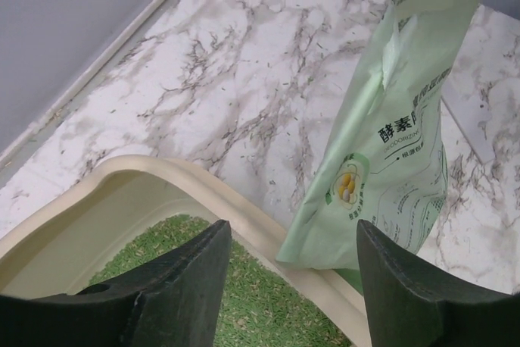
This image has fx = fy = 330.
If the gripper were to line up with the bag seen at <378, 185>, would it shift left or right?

Hmm, right.

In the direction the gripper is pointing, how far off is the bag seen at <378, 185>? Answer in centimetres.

The bag seen at <378, 185> is 8.2 centimetres ahead.

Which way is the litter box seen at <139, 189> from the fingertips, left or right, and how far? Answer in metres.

About 0.171 metres to the left.

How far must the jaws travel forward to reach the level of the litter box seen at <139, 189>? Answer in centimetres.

13.9 centimetres ahead.

